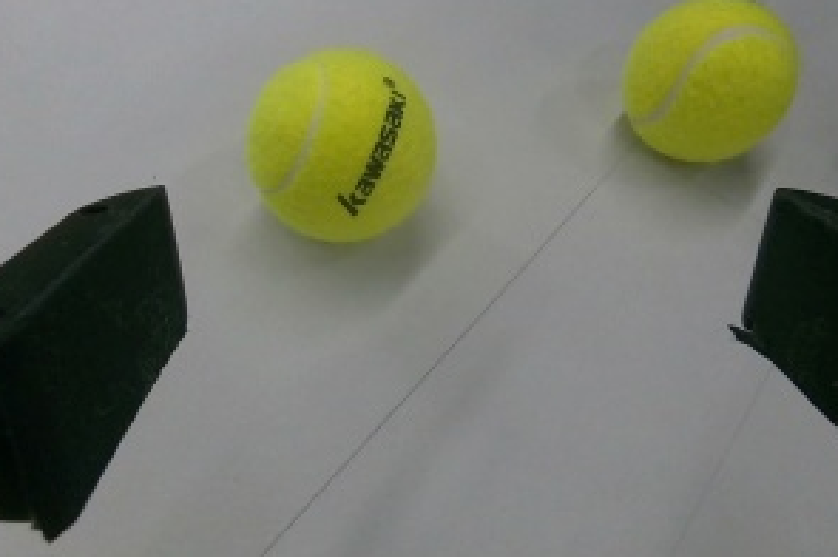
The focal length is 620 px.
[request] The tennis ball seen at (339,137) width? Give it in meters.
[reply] ~0.060 m.
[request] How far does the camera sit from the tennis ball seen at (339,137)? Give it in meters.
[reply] ~0.188 m.
